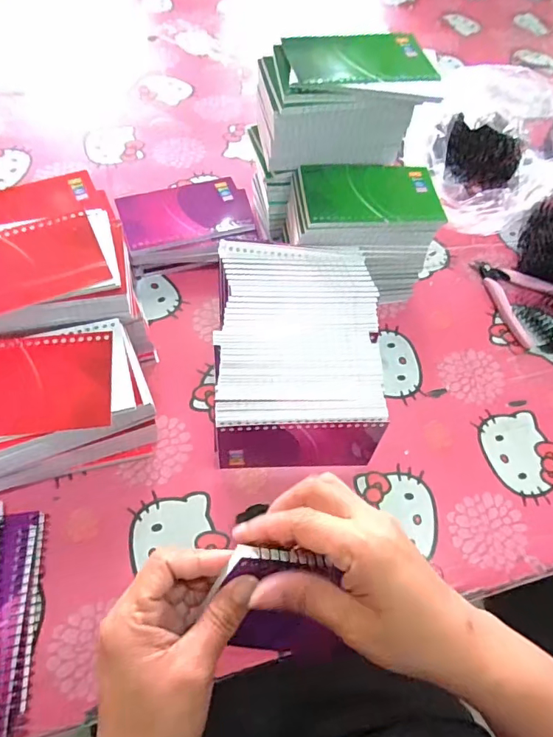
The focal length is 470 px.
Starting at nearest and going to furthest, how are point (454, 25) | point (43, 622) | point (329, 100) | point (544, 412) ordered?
point (43, 622) → point (329, 100) → point (544, 412) → point (454, 25)

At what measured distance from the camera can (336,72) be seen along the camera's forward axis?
1.317 ft

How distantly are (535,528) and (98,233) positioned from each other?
44.1 centimetres

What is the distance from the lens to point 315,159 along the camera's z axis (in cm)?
46.2

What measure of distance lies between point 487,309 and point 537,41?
2.206 feet

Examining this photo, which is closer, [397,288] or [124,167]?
[397,288]

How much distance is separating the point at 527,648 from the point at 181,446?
0.943 ft

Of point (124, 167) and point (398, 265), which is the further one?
point (124, 167)

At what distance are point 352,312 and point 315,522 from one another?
0.217 meters

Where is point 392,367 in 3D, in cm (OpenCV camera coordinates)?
(11.7, -0.1, 47.7)

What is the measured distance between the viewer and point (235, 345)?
0.385 m

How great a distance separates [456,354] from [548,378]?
3.75 inches

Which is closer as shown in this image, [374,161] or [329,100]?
[329,100]

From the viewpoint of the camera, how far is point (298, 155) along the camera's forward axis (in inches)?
17.82

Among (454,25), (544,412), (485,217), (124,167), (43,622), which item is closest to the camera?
(43,622)

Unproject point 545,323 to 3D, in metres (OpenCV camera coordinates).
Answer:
(0.293, -0.048, 0.512)

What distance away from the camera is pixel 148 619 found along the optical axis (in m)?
0.237

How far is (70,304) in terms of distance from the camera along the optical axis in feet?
1.168

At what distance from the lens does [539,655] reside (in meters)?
0.248

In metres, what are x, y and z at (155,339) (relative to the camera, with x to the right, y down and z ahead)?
(-0.121, -0.029, 0.475)

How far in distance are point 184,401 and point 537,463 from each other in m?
0.333

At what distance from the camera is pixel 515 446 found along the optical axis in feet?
1.458

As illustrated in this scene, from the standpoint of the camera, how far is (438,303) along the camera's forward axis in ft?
1.710
